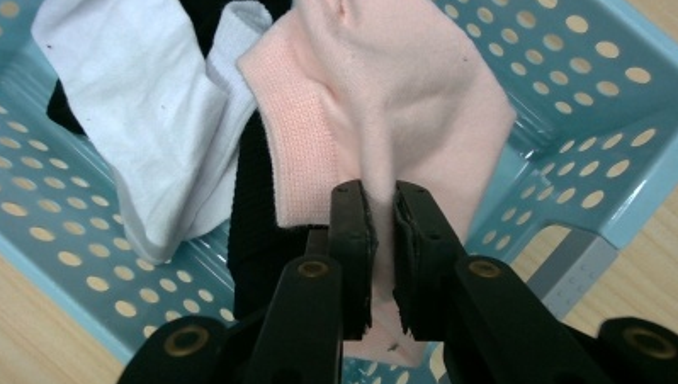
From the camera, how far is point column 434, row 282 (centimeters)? 7.6
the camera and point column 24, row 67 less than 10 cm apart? No.
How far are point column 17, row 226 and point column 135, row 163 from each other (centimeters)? 5.6
